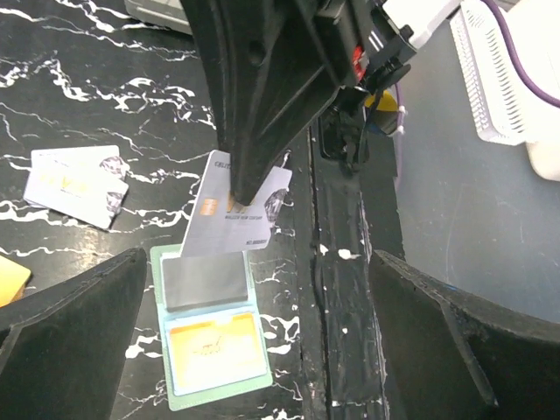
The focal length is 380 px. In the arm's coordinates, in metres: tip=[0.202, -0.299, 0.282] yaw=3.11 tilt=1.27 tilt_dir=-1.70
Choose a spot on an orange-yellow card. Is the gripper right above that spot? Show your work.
Orange-yellow card: pixel (217, 358)
Spot straight below the gripper: (182, 322)
Gap right in the image: about 0.036 m
Gap up in the image: about -0.033 m
Image right, in the arm's axes = (cos(yaw), sin(yaw)) = (cos(3.11), sin(3.11)) = (-1.000, 0.032)
Image up, in the arm's axes = (-sin(yaw), cos(yaw)) = (-0.032, -1.000)
Move = gap right * image right + gap up * image up = 0.036 * (-1.000, 0.032) + (-0.033) * (-0.032, -1.000) = (-0.035, 0.034) m
New position = tip + move = (0.202, -0.299) + (-0.035, 0.034) = (0.167, -0.265) m
Length of the move = sqrt((-0.035)^2 + 0.034^2) = 0.049 m
Lined up (within 0.02 m)? 0.049 >= 0.02, so no
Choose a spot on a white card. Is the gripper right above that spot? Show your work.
White card: pixel (230, 227)
Spot straight below the gripper: (182, 322)
Gap right in the image: about 0.002 m
Gap up in the image: about 0.032 m
Image right, in the arm's axes = (cos(yaw), sin(yaw)) = (cos(3.11), sin(3.11)) = (-1.000, 0.032)
Image up, in the arm's axes = (-sin(yaw), cos(yaw)) = (-0.032, -1.000)
Move = gap right * image right + gap up * image up = 0.002 * (-1.000, 0.032) + 0.032 * (-0.032, -1.000) = (-0.003, -0.032) m
New position = tip + move = (0.202, -0.299) + (-0.003, -0.032) = (0.199, -0.331) m
Length of the move = sqrt((-0.003)^2 + (-0.032)^2) = 0.032 m
Lined up (within 0.02 m)? 0.032 >= 0.02, so no
